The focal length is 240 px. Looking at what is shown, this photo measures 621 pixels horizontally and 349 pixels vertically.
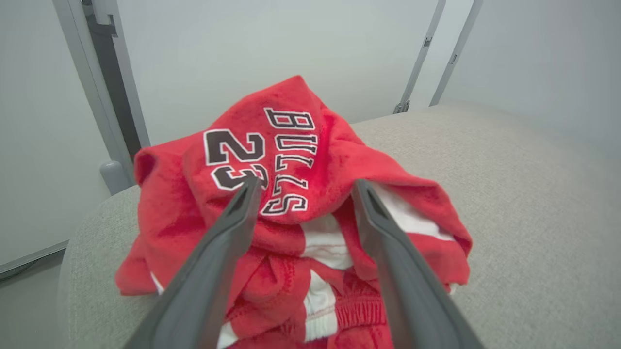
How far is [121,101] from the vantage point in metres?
0.432

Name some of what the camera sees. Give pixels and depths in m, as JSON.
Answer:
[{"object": "clothing", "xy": [291, 141], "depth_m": 0.127}, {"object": "light grey seat", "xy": [509, 194], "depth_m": 0.331}]

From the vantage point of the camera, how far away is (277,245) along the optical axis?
4.52 inches

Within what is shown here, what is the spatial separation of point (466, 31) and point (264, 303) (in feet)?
3.725

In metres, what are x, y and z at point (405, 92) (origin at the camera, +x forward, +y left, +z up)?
(1.088, -0.453, 0.377)

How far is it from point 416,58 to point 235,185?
1.145 metres

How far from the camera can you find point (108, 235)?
22.7cm

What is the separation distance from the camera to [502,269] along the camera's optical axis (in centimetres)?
22.5

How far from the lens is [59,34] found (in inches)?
12.87

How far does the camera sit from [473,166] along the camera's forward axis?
378 mm

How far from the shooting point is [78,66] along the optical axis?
0.363m

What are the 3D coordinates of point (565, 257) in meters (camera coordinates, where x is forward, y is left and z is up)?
(0.250, -0.294, -0.095)

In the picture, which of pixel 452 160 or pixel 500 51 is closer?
pixel 452 160

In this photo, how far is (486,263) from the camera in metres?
0.228

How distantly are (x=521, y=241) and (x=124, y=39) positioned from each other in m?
0.646

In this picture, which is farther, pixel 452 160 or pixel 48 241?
pixel 48 241

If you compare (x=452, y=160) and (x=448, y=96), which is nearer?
(x=452, y=160)

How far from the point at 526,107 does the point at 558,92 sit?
0.308 ft
